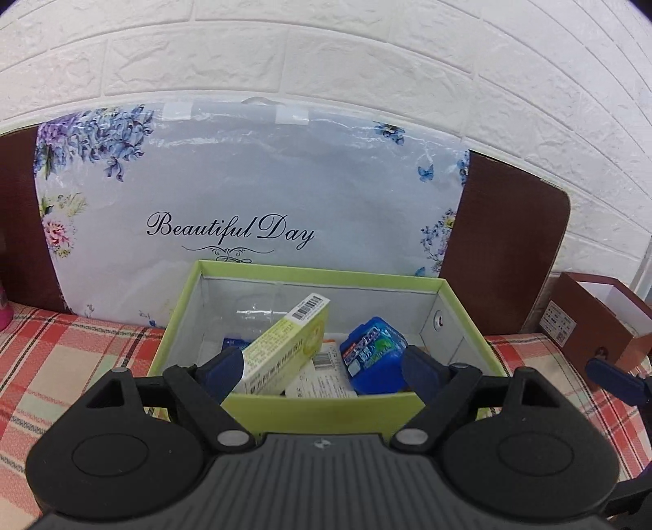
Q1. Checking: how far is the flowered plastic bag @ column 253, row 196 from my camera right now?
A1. Roughly 27.2 centimeters from the viewpoint.

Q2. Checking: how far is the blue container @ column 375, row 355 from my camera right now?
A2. Roughly 26.0 centimeters from the viewpoint.

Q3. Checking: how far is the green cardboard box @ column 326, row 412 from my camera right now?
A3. Roughly 18.9 centimeters from the viewpoint.

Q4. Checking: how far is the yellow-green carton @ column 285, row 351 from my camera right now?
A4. Roughly 23.0 centimeters from the viewpoint.

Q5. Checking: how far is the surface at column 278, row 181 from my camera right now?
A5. Roughly 26.8 centimeters from the viewpoint.

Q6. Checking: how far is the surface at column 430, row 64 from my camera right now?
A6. Roughly 24.1 centimeters from the viewpoint.

